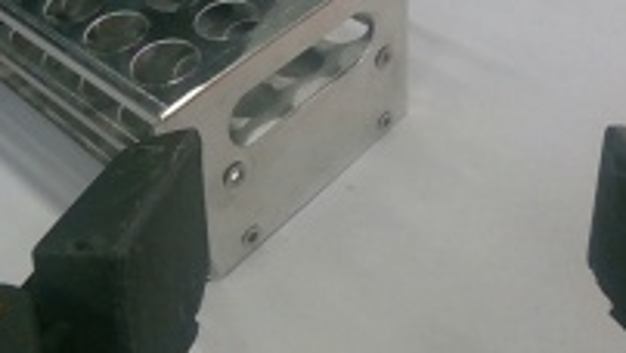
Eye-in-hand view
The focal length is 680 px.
Give the depth of the spot at <351, 23> relative to the camera. In centimeters, please. Leave out the unit.
Answer:
23.2
What's the camera depth reading for the spot at <299, 10>? In centimeters, please. Leave out the unit.
Answer:
19.7
Depth of the spot at <534, 184> minus depth of the spot at <605, 264>? In centimeters, please. Leave out the unit.
Answer:
14.0
At what distance from the camera does the spot at <57, 20> appear? In centimeters, please. Leave out the unit.
Answer:
21.0
